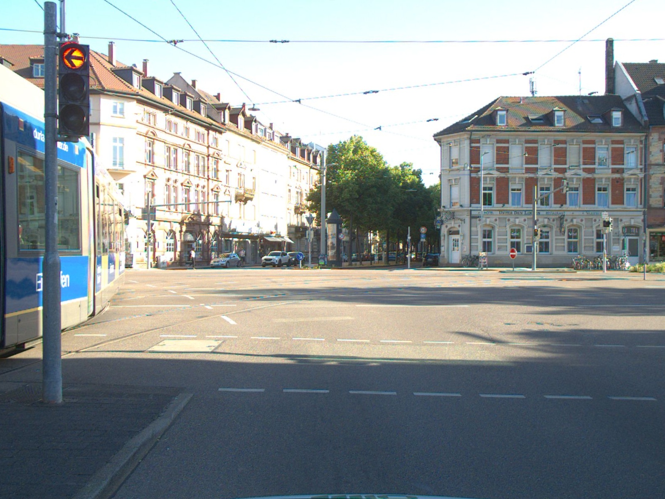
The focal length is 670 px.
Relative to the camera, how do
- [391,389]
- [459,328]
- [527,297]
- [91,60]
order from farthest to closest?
1. [527,297]
2. [459,328]
3. [391,389]
4. [91,60]

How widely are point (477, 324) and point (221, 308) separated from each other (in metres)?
5.82

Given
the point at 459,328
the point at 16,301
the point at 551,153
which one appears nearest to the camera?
the point at 16,301

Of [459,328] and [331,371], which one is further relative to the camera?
[459,328]

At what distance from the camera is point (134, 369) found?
7788 millimetres

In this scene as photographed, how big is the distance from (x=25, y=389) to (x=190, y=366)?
192 cm

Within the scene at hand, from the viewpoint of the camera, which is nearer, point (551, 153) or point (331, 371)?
point (331, 371)

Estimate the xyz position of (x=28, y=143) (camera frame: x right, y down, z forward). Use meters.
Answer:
(-3.67, -1.22, 8.07)

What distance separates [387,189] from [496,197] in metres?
14.4

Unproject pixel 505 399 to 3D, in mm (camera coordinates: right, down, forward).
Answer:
(1758, 1460, 6859)

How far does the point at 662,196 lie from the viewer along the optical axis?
5833 cm

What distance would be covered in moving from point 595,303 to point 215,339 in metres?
11.7

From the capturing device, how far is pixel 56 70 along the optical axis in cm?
610

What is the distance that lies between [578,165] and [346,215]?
82.3 feet

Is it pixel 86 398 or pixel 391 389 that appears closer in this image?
pixel 86 398

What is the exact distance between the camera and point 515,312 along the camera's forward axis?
614 inches

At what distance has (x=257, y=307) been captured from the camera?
15.7 m

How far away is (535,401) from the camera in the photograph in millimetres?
6850

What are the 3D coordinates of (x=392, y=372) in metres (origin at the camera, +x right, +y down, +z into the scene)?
(0.72, 1.41, 8.08)

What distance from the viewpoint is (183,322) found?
496 inches

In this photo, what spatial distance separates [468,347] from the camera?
10263 mm

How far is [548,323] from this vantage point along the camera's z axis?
13.5m

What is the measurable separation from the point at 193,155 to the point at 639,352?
209 ft
